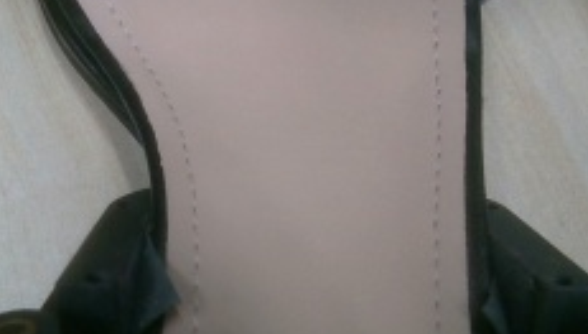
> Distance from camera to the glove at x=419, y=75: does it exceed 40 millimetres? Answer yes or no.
I don't see any glove in this image.
> I want to know how far the tan insole at x=322, y=116 is from the camera. Measure in millimetres.
86 millimetres
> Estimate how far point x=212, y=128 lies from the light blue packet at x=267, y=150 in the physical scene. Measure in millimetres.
There isn't a light blue packet in this view.
> Now find how far point x=365, y=36 is from point x=350, y=116. Measure in millimetres.
13 millimetres
